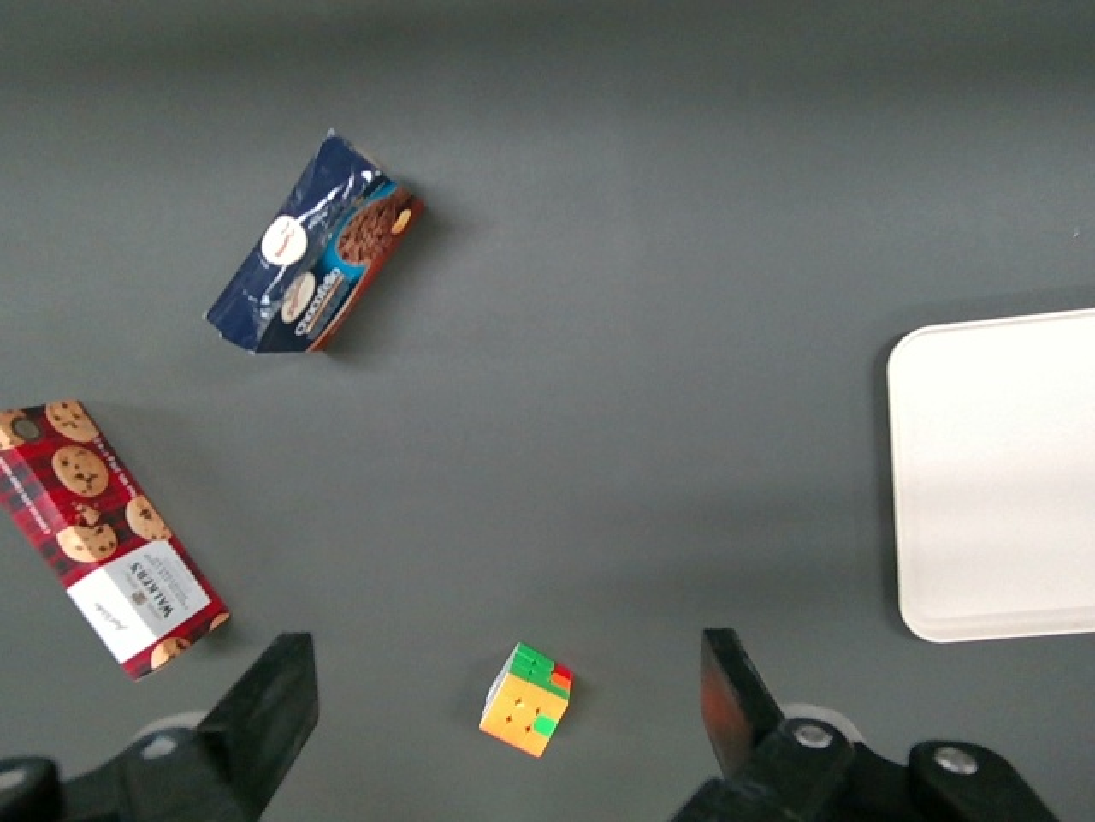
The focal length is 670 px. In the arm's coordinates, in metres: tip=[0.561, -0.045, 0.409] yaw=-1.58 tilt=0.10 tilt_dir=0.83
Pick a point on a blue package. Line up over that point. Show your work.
Blue package: at (315, 244)
Going straight down, the gripper lands at: (571, 435)
Error right in the image ≈ -0.166 m
Error up in the image ≈ 0.142 m
Image right, in the arm's axes = (cos(yaw), sin(yaw)) = (cos(-1.58), sin(-1.58)) = (-0.009, -1.000)
Image up, in the arm's axes = (-sin(yaw), cos(yaw)) = (1.000, -0.009)
Move = error right × image right + error up × image up = -0.166 × (-0.009, -1.000) + 0.142 × (1.000, -0.009) = (0.143, 0.165) m
Target = tip + move = (0.561, -0.045) + (0.143, 0.165) = (0.704, 0.120) m
Length of the move = √(0.143² + 0.165²) = 0.218 m
Lined up before moving (within 0.02 m)? 0.218 ≥ 0.02, so no
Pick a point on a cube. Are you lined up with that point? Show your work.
Cube: at (526, 699)
Going straight down, the gripper lands at: (571, 435)
Error right in the image ≈ -0.034 m
Error up in the image ≈ -0.201 m
Image right, in the arm's axes = (cos(yaw), sin(yaw)) = (cos(-1.58), sin(-1.58)) = (-0.009, -1.000)
Image up, in the arm's axes = (-sin(yaw), cos(yaw)) = (1.000, -0.009)
Move = error right × image right + error up × image up = -0.034 × (-0.009, -1.000) + (-0.201) × (1.000, -0.009) = (-0.201, 0.036) m
Target = tip + move = (0.561, -0.045) + (-0.201, 0.036) = (0.360, -0.009) m
Length of the move = √((-0.201)² + 0.036²) = 0.204 m
Lined up (within 0.02 m)? 0.204 ≥ 0.02, so no
